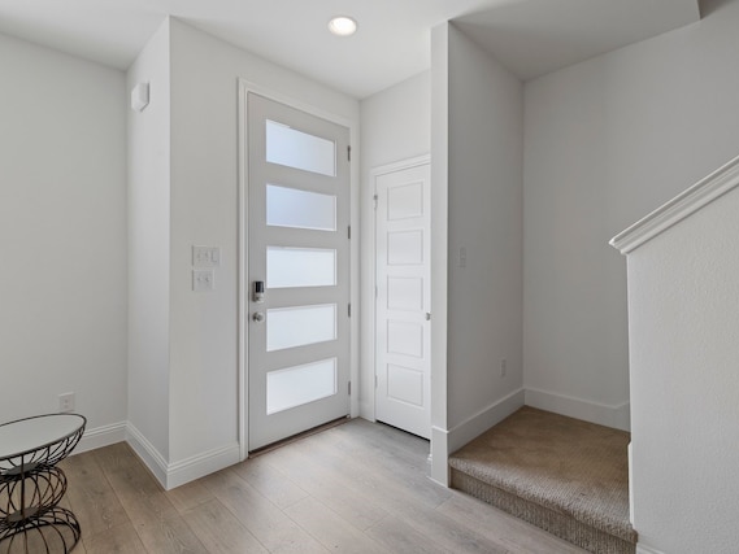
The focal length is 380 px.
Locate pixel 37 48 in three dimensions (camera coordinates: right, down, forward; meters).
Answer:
(-2.08, -1.43, 2.37)

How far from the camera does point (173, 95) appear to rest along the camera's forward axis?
2.11 metres

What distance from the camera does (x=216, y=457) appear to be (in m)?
2.28

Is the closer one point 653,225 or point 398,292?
point 653,225

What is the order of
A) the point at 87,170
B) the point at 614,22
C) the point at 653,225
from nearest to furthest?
the point at 653,225 → the point at 614,22 → the point at 87,170

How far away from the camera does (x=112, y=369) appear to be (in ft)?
8.75

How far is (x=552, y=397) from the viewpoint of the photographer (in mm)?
2735

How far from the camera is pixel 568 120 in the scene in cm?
264

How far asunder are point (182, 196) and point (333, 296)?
129cm

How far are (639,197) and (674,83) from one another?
683mm

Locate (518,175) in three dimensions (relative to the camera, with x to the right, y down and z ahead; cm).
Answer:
(113, -76, 281)

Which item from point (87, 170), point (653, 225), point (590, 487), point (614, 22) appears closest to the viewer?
point (653, 225)

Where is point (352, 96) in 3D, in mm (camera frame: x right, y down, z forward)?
(-135, -1473, 3062)

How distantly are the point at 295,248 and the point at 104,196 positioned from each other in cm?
135

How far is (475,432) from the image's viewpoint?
236cm

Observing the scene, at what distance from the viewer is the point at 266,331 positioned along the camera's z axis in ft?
8.42

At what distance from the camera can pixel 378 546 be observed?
5.44 ft

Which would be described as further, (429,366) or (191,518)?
(429,366)

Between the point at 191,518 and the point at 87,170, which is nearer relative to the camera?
the point at 191,518

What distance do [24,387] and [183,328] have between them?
3.77 ft

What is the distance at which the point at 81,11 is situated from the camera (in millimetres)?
2048

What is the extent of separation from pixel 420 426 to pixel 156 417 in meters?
1.73

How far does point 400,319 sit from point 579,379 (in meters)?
1.32
